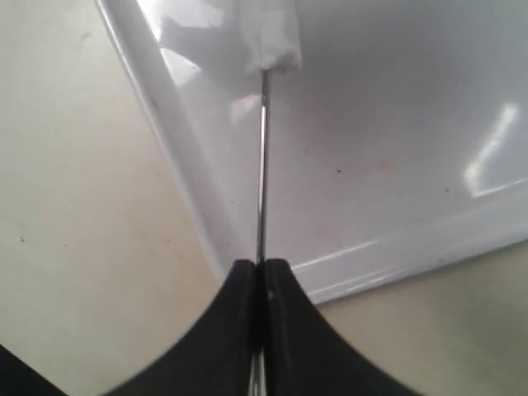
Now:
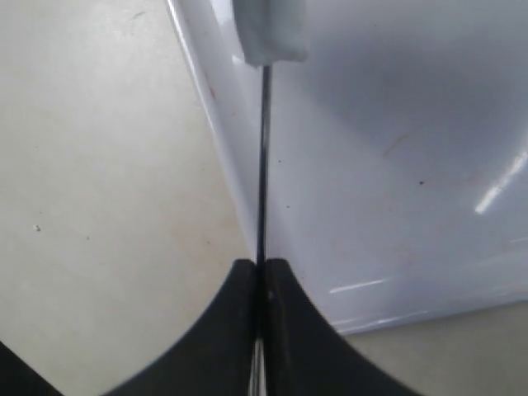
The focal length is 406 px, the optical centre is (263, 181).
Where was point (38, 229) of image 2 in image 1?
[22, 240]
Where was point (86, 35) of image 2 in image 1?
[41, 59]
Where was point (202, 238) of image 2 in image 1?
[162, 236]
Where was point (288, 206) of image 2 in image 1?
[232, 202]
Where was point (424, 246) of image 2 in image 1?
[348, 228]
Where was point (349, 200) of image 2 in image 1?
[282, 193]
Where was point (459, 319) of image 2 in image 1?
[384, 290]
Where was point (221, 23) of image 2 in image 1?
[158, 38]
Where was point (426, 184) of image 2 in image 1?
[345, 173]
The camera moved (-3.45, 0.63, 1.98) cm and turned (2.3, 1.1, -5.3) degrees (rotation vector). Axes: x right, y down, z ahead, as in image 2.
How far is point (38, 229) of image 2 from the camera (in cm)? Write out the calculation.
Same point in image 1: (22, 240)
Lens distortion: small
Without the rotation = (22, 240) rotated by (-2.3, -1.1, 5.3) degrees = (5, 234)
Parallax in x = 5 - 38 = -33 px
Pixels from centre = 5 - 263 = -258 px
Depth = (focal length * move right - pixels from centre * move ahead) / parallax = (406 * (-3.45) - (-258) * 1.98) / (-33) = (-1400.7 - (-510.84)) / (-33) = -889.86 / (-33) = 27.0 cm
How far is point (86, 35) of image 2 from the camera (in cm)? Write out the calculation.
Same point in image 1: (41, 59)
Lens distortion: small
Without the rotation = (41, 59) rotated by (-2.3, -1.1, 5.3) degrees = (45, 55)
Parallax in x = 45 - 86 = -41 px
Pixels from centre = 45 - 263 = -218 px
Depth = (focal length * move right - pixels from centre * move ahead) / parallax = (406 * (-3.45) - (-218) * 1.98) / (-41) = (-1400.7 - (-431.64)) / (-41) = -969.06 / (-41) = 23.6 cm
